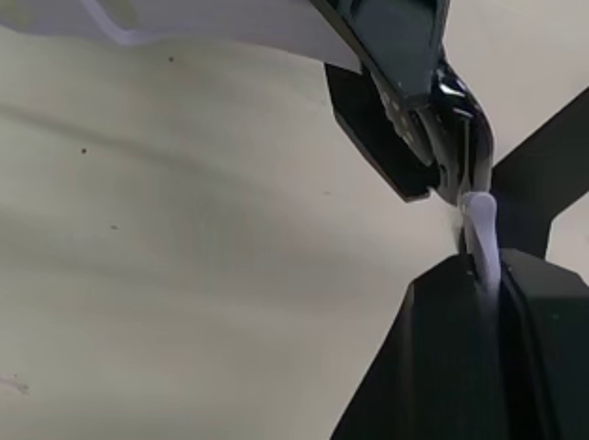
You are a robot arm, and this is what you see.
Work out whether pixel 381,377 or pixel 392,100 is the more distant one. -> Pixel 392,100.
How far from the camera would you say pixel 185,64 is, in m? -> 0.296 m.
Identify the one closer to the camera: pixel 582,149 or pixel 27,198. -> Pixel 27,198.
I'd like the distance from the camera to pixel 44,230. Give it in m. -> 0.219 m.
